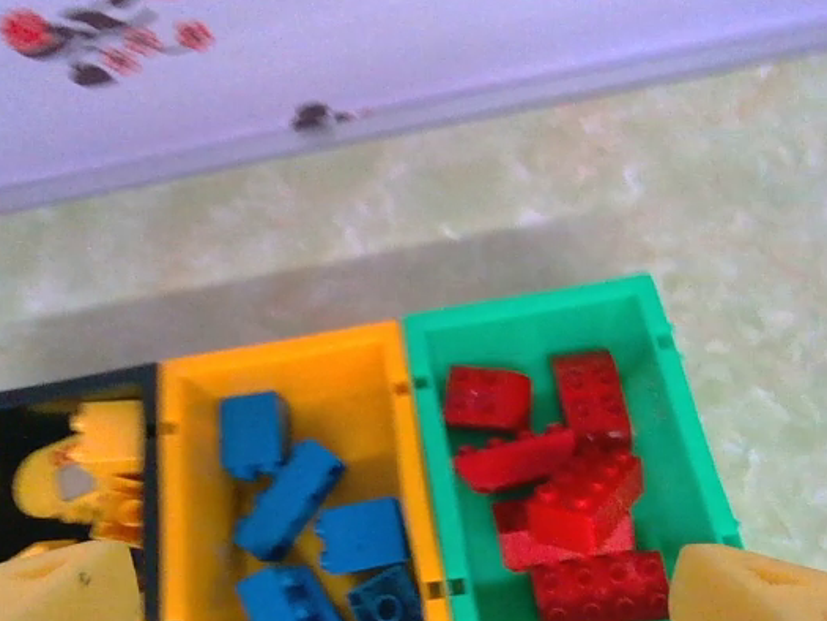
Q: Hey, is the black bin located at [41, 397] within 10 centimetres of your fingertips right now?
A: no
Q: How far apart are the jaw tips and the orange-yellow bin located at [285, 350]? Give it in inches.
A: approximately 8.4 inches
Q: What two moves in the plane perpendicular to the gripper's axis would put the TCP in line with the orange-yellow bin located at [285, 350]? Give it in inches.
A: left 2.3 inches / down 3.1 inches
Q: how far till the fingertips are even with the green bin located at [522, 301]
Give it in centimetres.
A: approximately 19.8 centimetres
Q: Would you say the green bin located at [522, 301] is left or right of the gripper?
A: right
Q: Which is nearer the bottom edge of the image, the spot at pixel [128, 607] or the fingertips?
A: the spot at pixel [128, 607]
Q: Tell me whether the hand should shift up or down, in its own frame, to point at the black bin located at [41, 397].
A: down
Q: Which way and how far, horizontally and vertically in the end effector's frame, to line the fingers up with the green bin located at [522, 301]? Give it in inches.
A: right 2.2 inches / down 2.1 inches
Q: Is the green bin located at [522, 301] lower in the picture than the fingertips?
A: no
